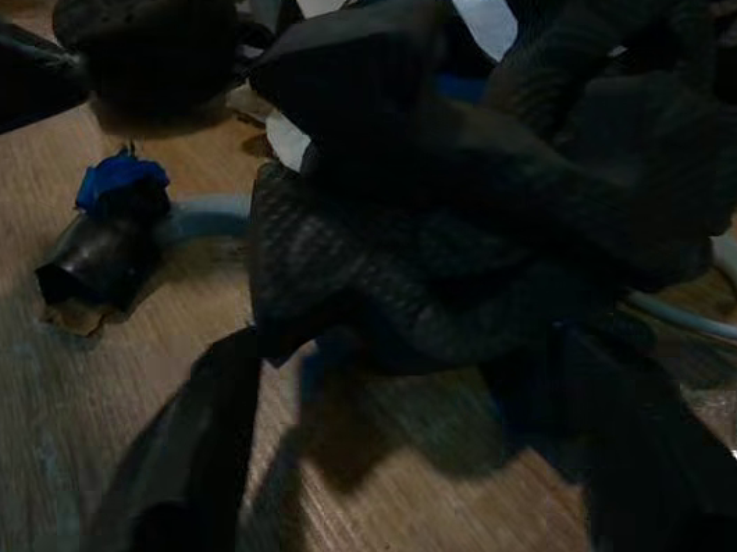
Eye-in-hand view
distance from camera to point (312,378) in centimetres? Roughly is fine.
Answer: 13 centimeters
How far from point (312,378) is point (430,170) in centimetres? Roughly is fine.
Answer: 6 centimeters
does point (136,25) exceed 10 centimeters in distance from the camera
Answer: yes
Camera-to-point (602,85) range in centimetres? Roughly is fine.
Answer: 10 centimeters
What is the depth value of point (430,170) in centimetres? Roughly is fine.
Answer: 10 centimeters
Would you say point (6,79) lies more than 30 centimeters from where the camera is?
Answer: no
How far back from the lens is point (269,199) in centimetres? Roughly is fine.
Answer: 10 centimeters
